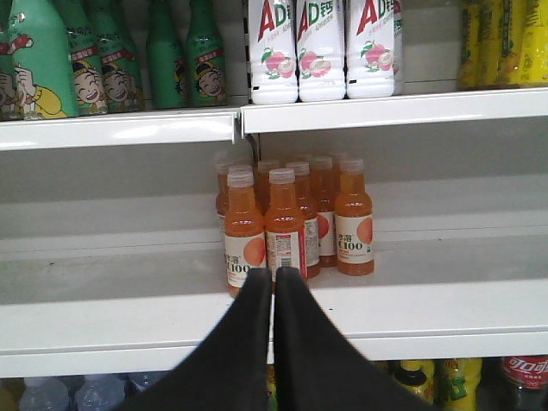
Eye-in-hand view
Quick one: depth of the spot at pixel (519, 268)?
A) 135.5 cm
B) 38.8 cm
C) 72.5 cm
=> C
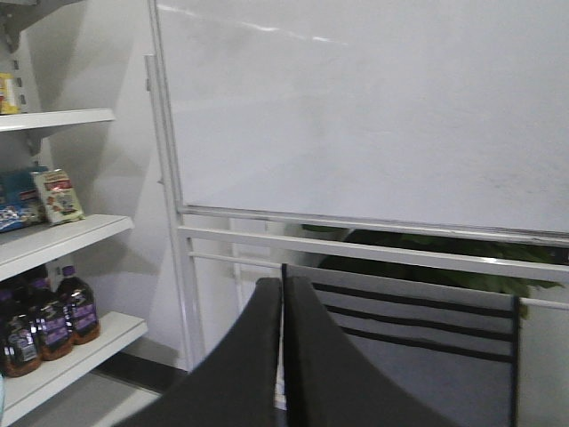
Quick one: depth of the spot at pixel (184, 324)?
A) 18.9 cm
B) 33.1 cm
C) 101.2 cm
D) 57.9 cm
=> C
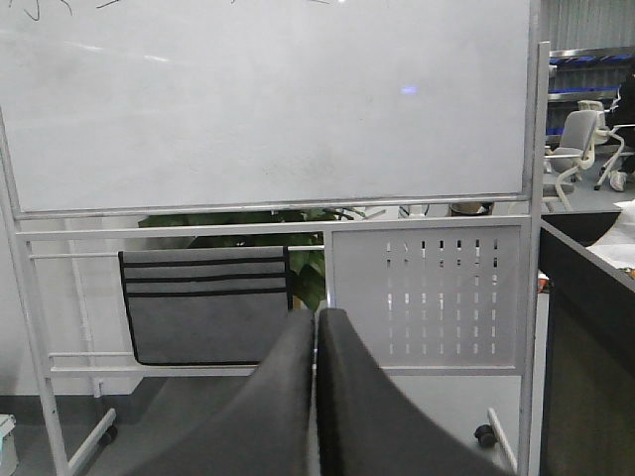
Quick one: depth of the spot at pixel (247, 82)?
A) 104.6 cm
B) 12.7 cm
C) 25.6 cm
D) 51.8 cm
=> A
